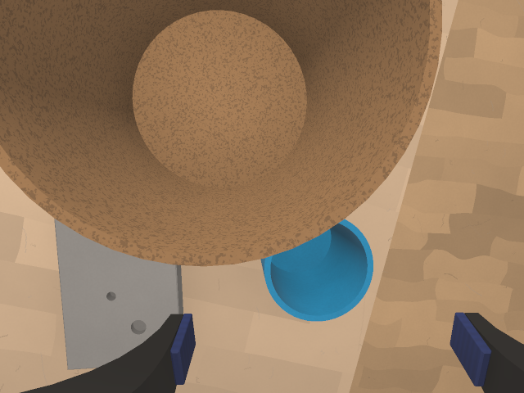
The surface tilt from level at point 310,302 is 89 deg.
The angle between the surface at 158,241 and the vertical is 1 deg.
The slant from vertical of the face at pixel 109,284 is 90 deg.
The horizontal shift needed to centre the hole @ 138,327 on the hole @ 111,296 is 2 cm.
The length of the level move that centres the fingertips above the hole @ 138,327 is 7 cm.
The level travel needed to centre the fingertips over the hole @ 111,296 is 8 cm.
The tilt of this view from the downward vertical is 7 deg.
